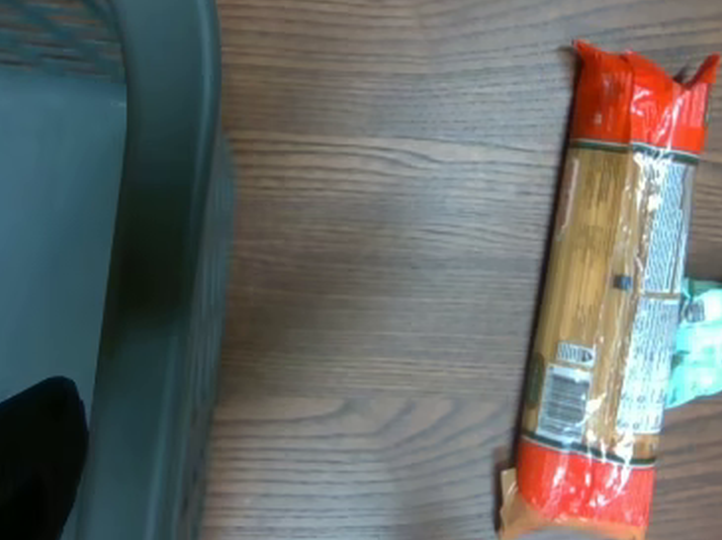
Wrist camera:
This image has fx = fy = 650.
What distance is the long orange-ended pasta pack at (x=576, y=483) from the robot's fingertips, in millimetres?
Answer: 331mm
